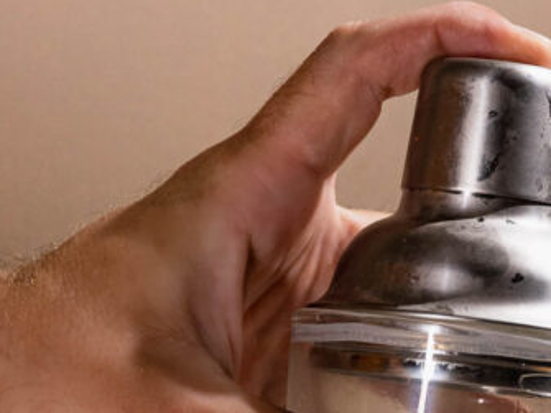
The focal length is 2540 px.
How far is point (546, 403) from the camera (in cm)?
60.4
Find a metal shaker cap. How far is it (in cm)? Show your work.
Position in the image: (482, 214)
Endpoints: (472, 60), (492, 321)
Size in pixels = √((492 − 472)² + (321 − 60)²) = 262 px
Physical size ≈ 6.4 cm
Distance = focal length × physical size ÷ size in pixels = 2540 × 6.4 ÷ 262 = 62.0 cm
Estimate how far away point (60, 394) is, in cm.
71.1
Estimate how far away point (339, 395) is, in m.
0.624
